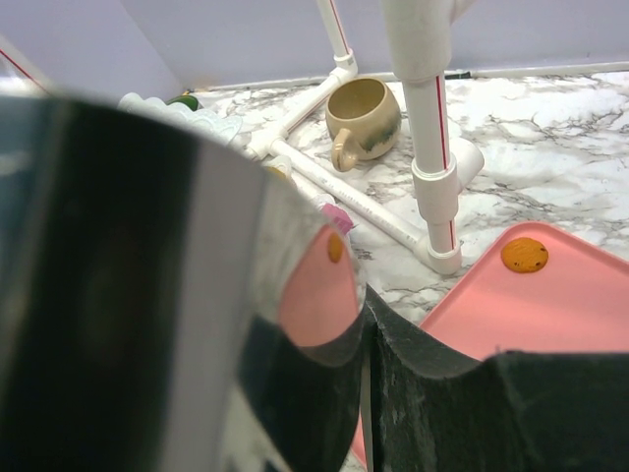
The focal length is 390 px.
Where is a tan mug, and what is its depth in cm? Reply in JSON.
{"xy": [364, 117], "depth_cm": 48.5}
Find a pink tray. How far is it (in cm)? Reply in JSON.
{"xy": [566, 307], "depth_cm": 36.6}
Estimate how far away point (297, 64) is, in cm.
72.4
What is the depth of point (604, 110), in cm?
47.1
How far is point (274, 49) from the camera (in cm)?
71.4
